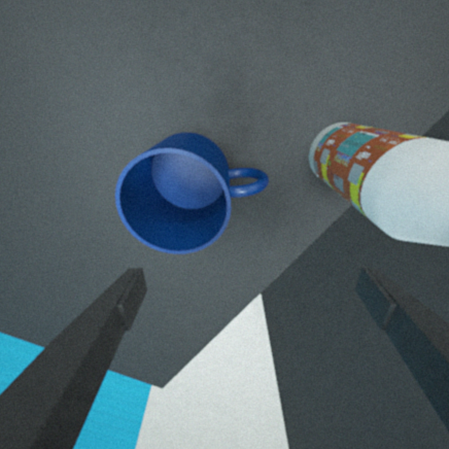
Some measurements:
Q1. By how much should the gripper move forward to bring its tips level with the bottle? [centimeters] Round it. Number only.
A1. 2

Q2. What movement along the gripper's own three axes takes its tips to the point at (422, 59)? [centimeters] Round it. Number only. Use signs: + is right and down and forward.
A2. (+17, -11, +18)

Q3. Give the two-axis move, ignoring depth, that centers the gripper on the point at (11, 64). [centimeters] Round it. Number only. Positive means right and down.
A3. (-21, -11)

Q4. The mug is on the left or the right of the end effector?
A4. left

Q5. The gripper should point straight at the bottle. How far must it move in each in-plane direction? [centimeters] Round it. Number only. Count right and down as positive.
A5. (+9, -3)

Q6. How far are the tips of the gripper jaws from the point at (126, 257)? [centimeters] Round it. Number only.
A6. 26

